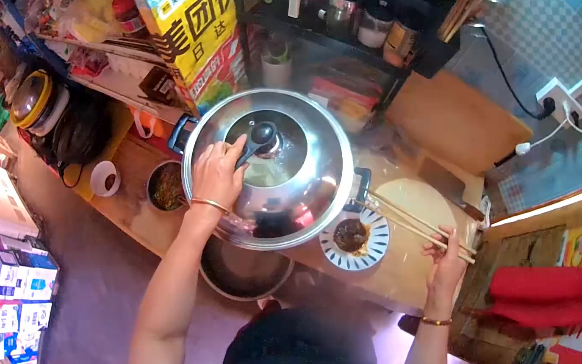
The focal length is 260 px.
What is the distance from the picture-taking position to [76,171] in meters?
0.990

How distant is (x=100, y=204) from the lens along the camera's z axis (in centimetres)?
95.6

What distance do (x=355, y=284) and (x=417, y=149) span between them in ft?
1.577

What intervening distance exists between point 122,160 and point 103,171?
109 mm

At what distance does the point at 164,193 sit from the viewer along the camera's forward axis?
3.006 ft

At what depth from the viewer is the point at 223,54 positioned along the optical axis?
1.808 feet

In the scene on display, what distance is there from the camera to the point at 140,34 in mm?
410

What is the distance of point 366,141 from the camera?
30.87 inches

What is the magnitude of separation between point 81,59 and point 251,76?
707 mm

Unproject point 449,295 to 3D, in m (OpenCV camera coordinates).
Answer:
(0.258, 0.187, 0.340)

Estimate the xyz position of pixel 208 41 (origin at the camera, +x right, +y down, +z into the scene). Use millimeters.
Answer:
(-174, -291, 468)

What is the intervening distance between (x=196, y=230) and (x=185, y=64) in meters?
0.314

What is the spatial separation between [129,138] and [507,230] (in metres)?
1.726

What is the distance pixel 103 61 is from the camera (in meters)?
0.712

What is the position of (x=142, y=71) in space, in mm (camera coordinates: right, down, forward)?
(-553, -405, 789)

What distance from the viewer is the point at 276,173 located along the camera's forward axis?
0.638 m

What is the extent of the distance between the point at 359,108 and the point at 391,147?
0.195 metres

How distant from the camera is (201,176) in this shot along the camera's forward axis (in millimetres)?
369
